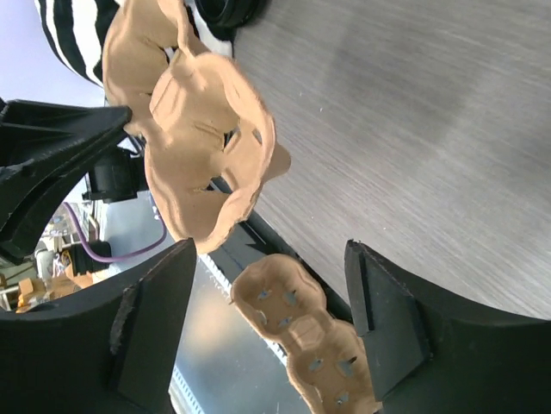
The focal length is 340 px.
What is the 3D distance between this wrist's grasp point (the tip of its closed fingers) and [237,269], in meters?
0.396

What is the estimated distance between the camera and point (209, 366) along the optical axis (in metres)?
0.659

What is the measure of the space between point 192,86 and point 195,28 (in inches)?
11.16

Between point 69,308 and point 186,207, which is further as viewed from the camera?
point 186,207

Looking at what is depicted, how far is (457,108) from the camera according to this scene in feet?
0.904

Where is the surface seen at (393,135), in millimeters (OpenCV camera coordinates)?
(110, -67, 319)

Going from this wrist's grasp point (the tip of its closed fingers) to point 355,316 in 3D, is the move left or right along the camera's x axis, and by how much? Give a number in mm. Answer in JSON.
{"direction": "right", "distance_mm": 36}

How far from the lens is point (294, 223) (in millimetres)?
430

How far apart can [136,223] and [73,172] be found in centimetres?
58.2

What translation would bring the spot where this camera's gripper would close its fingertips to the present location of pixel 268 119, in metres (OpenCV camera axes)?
(-0.002, -0.061, 0.019)

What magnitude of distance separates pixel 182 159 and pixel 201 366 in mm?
581

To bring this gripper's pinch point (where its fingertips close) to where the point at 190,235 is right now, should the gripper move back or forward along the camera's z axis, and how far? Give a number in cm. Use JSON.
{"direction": "forward", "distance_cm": 5.8}

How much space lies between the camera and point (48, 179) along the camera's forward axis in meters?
0.228

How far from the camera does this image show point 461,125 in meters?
0.276

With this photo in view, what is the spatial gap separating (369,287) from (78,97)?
0.845m

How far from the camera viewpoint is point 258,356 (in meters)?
0.535

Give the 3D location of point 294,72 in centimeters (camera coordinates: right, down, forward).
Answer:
(2.0, -15.4, 38.8)

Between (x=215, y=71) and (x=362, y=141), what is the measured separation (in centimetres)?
19.4

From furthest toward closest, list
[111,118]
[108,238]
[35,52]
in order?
[108,238]
[35,52]
[111,118]

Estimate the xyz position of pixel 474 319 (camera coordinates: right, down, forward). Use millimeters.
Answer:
(37, 21, 63)

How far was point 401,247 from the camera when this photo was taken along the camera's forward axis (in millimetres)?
333

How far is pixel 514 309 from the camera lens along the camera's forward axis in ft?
0.894

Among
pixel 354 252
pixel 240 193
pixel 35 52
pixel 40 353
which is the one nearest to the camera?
pixel 40 353

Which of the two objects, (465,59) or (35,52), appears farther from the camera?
(35,52)

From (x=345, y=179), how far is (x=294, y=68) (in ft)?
0.467

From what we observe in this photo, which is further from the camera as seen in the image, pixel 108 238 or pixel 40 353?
pixel 108 238

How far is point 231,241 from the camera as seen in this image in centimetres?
53.3
